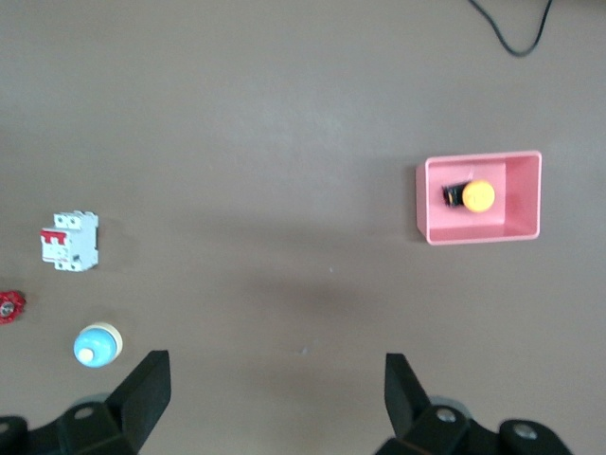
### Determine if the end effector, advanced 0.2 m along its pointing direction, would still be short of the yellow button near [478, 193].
Yep.

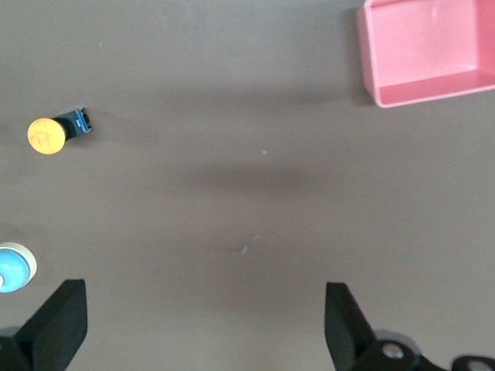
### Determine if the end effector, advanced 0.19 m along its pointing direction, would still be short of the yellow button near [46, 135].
Yep.

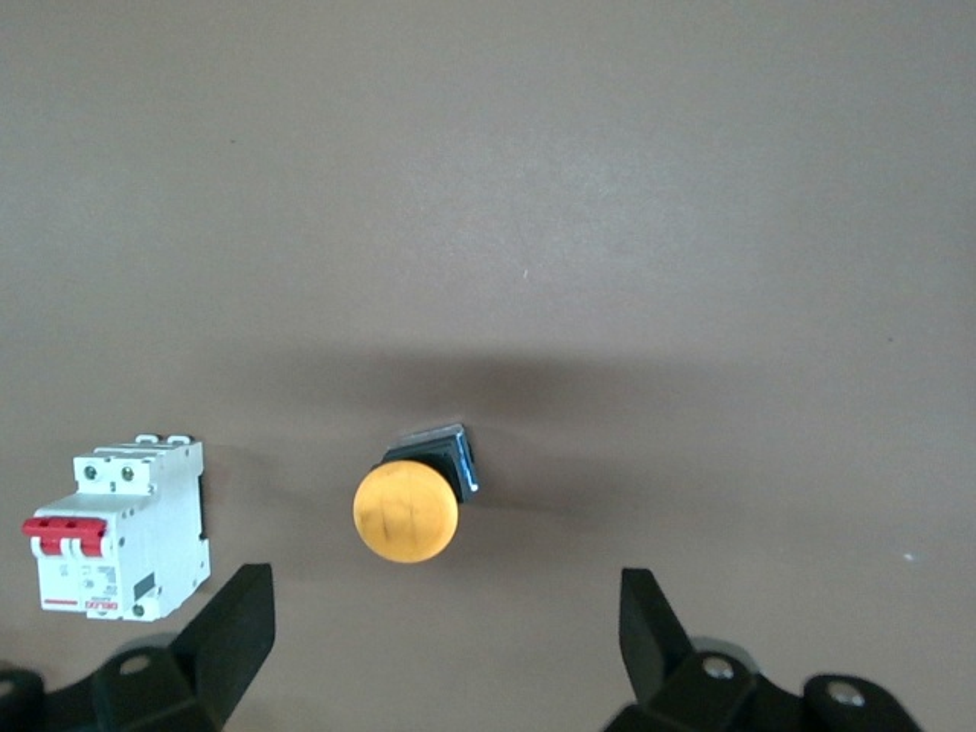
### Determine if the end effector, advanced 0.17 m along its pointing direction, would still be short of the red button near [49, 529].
Nope.

